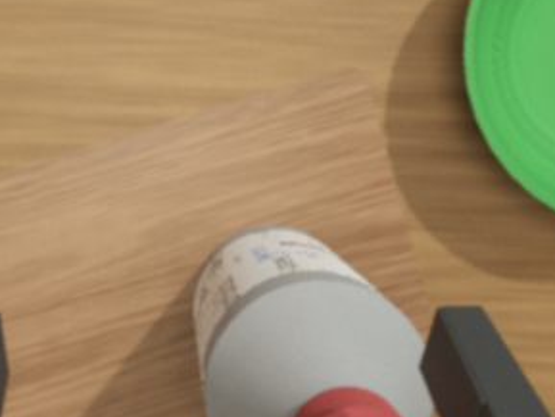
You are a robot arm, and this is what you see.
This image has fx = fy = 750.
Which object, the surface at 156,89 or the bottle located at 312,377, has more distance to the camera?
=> the surface at 156,89
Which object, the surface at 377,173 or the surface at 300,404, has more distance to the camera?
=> the surface at 377,173
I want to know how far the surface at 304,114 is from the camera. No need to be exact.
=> 33 centimetres
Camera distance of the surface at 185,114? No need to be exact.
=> 32 centimetres
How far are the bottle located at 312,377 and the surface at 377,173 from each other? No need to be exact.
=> 15 centimetres
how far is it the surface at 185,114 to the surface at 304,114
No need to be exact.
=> 5 centimetres
